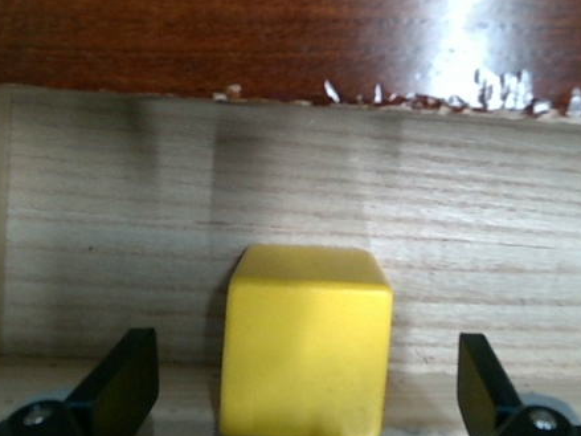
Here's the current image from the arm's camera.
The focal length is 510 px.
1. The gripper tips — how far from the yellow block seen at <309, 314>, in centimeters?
I'd put it at 1.7 cm.
